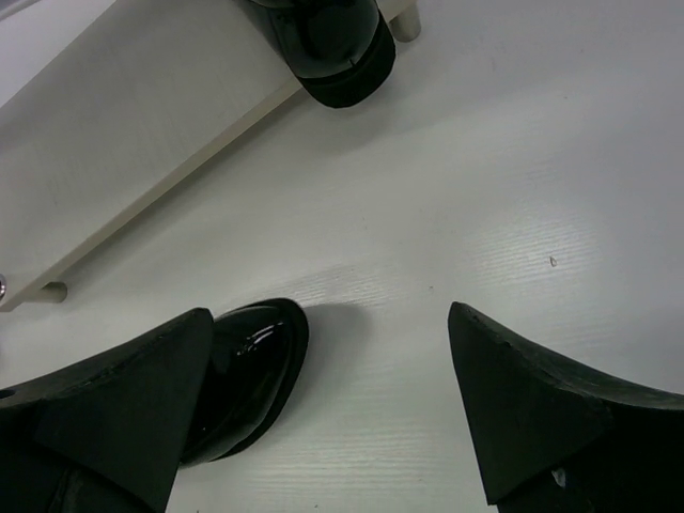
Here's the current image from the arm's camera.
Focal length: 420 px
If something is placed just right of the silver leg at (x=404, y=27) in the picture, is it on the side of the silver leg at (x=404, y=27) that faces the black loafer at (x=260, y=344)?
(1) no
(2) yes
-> (1) no
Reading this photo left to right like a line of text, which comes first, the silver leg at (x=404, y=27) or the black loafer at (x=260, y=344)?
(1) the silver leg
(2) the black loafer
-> (2) the black loafer
